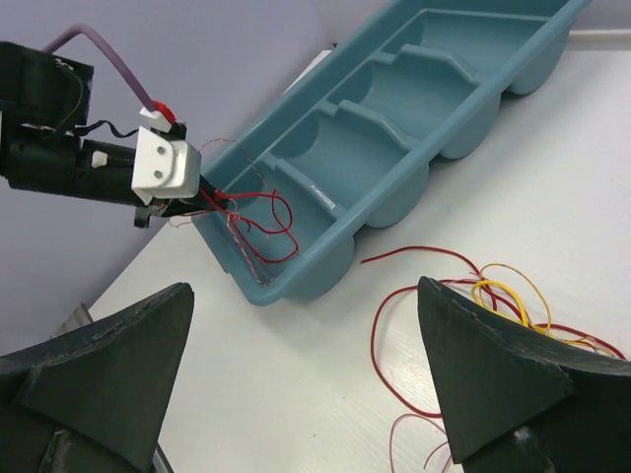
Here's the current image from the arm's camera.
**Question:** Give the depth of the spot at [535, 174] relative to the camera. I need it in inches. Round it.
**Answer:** It's about 17 in away.

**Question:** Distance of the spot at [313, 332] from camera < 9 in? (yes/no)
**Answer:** No

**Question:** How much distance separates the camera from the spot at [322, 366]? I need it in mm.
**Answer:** The spot at [322, 366] sits about 412 mm away.

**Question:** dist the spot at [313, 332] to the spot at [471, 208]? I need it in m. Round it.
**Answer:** I get 0.23 m.

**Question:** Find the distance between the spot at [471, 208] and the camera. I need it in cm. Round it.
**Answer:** The camera is 44 cm from the spot at [471, 208].

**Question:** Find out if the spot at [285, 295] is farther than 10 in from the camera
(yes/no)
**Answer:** Yes

